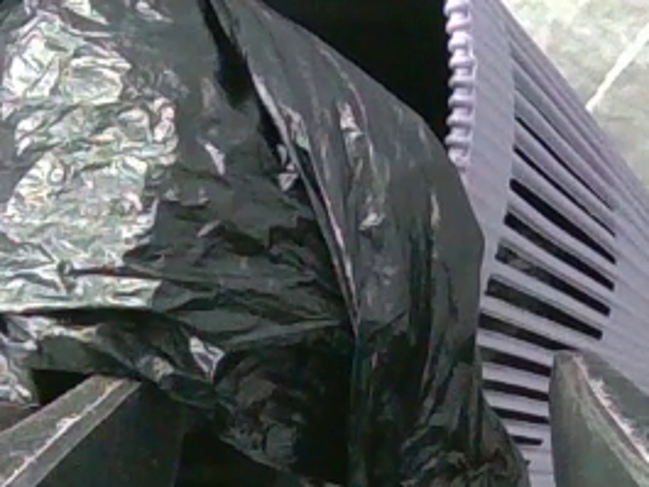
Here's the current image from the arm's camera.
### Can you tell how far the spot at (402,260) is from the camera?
Approximately 14.8 cm.

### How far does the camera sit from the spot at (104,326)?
14.6 cm from the camera.

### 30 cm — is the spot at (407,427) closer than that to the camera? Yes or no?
Yes.

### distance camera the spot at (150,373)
14.4 cm or so.

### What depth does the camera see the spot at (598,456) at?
Approximately 11.1 cm.

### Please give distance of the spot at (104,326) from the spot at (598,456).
About 7.0 cm.

